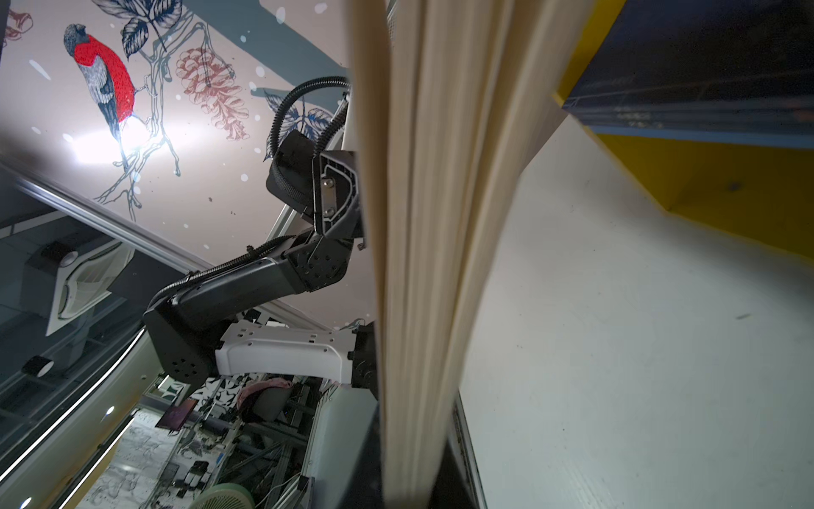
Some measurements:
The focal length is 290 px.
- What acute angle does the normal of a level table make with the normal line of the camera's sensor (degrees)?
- 72°
